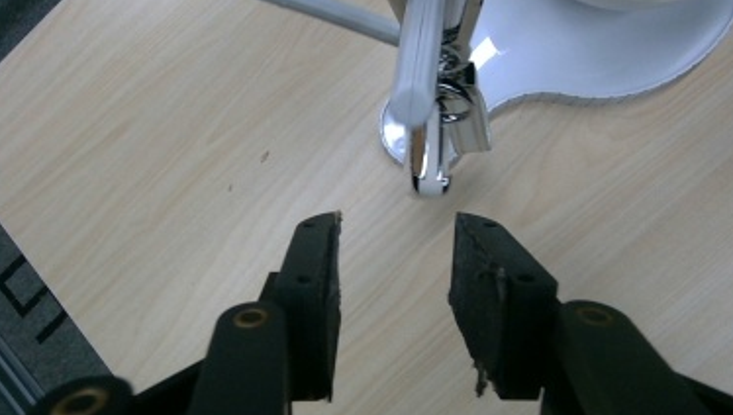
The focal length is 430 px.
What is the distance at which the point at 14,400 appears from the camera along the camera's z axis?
1.017 m

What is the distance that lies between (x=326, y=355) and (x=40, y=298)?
4.110 feet

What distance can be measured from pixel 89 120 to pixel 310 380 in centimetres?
32.5

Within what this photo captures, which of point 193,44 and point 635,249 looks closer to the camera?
point 635,249

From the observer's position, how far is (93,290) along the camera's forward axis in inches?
12.15

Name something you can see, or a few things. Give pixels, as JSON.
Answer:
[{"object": "clip", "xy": [436, 130]}]

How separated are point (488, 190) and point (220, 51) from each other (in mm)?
213

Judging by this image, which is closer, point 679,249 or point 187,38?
point 679,249

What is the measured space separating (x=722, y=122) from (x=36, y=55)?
0.482 m

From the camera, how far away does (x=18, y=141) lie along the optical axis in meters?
0.322

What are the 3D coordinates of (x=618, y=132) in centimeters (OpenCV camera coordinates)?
(16.0, -4.8, 27.1)

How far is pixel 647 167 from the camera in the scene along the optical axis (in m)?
0.267

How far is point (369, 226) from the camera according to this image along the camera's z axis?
28.5 cm

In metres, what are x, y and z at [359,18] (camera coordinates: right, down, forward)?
(-0.002, -0.062, 0.141)

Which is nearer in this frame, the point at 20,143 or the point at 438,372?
the point at 438,372

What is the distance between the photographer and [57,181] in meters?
0.316

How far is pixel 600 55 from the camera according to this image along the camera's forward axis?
263 millimetres

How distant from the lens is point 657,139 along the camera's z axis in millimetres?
267
